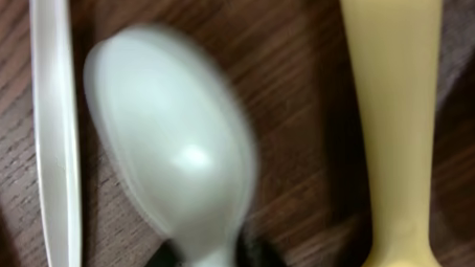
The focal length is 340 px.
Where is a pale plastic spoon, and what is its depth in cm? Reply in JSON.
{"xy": [167, 116], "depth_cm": 8.4}
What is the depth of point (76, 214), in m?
0.096
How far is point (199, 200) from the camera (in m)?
0.090
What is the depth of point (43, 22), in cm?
8.1
